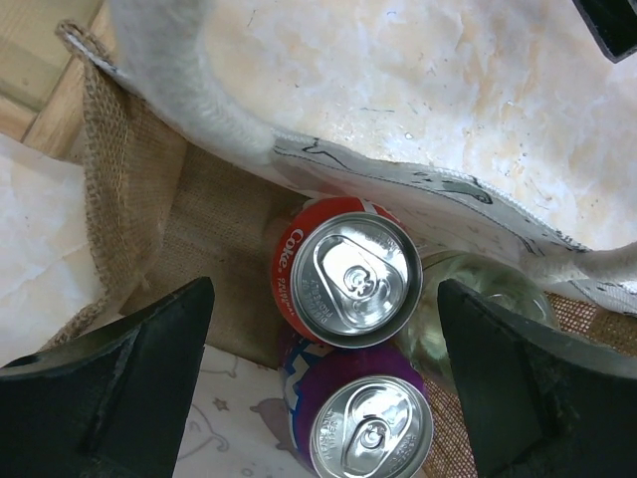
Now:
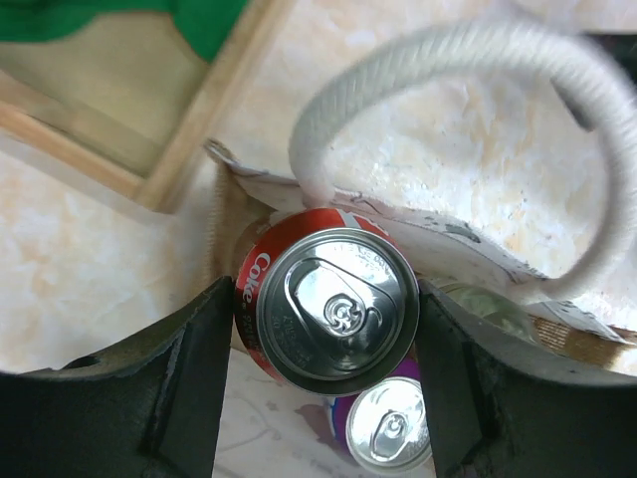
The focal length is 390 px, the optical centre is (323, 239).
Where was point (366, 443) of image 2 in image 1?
[337, 457]
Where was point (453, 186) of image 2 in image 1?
[442, 136]
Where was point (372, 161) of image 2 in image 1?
[347, 104]
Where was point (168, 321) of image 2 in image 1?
on the gripper
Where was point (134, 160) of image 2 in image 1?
[36, 94]
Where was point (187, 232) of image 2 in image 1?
hidden
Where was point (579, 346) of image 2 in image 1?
[611, 331]
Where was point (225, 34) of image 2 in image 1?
out of view
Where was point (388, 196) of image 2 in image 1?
[365, 147]
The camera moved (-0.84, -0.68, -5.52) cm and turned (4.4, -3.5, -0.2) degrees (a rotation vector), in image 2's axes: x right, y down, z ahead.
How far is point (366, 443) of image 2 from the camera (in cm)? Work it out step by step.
In image 1: (337, 457)
Lens distortion: small
Without the rotation = (337, 457) rotated by (-4.4, 3.5, 0.2) degrees = (361, 499)
Disparity in y = 499 - 443 = 56 px
Pixels from centre = 499 - 239 = 260 px
Depth = (focal length * move down - pixels from centre * move ahead) / disparity = (390 * (-0.68) - 260 * (-5.52)) / 56 = (-265.2 - (-1435.2)) / 56 = 1170 / 56 = 20.9 cm
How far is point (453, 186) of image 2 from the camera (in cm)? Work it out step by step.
In image 1: (442, 136)
Lens distortion: small
Without the rotation = (442, 136) rotated by (-4.4, 3.5, 0.2) degrees = (467, 166)
Disparity in y = 166 - 186 = -20 px
Pixels from centre = 166 - 239 = -73 px
Depth = (focal length * move down - pixels from centre * move ahead) / disparity = (390 * (-0.68) - (-73) * (-5.52)) / (-20) = (-265.2 - 402.96) / (-20) = -668.16 / (-20) = 33.4 cm
